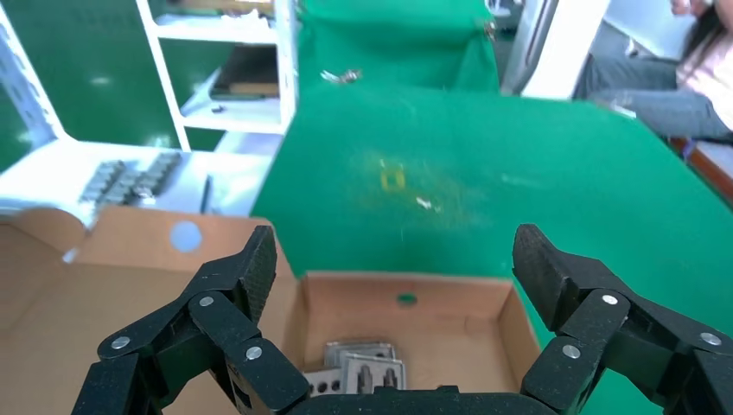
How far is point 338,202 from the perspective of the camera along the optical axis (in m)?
0.45

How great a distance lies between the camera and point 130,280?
0.28 metres

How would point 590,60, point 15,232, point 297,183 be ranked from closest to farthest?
point 15,232
point 297,183
point 590,60

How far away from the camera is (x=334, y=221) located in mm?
421

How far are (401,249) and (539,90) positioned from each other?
1.59m

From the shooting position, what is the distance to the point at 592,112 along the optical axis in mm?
662

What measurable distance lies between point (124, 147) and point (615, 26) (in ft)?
11.00

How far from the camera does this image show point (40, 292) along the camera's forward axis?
264mm

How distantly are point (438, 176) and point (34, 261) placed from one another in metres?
0.41

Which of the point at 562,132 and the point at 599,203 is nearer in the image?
the point at 599,203

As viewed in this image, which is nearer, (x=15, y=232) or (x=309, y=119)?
(x=15, y=232)

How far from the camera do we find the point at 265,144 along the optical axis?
5.093ft

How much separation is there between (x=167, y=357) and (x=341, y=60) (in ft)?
3.71

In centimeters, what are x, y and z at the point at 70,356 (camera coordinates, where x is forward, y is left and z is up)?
(23.7, 18.9, -9.2)

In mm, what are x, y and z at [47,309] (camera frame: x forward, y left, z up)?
(258, 221, -67)

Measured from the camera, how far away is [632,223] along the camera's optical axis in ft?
1.48

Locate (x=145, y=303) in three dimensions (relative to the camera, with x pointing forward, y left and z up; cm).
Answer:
(26.7, 15.9, -6.6)

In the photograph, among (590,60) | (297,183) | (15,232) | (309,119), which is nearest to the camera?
(15,232)

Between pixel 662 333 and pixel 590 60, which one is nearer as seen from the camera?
pixel 662 333

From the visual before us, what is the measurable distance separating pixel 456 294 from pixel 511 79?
172.4cm

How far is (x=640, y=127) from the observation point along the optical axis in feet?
2.07

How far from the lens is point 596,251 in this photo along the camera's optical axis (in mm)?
414

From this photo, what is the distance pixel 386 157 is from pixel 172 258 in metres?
0.31
